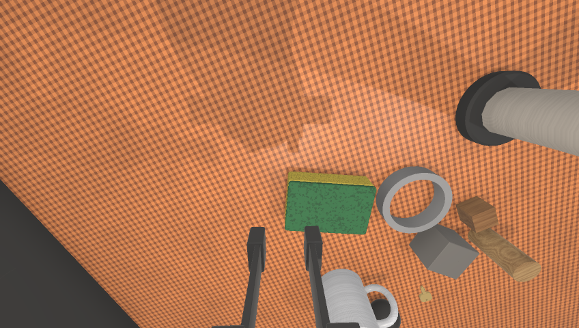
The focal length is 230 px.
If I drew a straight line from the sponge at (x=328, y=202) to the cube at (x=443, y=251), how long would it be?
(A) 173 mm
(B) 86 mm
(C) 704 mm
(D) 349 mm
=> (A)
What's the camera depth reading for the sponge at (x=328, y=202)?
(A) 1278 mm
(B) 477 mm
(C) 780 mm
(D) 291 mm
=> (D)
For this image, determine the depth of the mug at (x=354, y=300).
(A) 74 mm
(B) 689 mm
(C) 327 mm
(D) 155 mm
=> (C)
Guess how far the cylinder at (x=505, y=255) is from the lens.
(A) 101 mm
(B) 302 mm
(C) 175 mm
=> (B)
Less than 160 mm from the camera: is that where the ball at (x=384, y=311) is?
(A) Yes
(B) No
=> (B)
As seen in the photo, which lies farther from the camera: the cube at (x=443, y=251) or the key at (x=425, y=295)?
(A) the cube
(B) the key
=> (B)
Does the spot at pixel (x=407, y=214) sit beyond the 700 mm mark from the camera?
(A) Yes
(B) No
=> (B)
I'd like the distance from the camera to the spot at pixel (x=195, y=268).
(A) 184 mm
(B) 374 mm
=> (B)
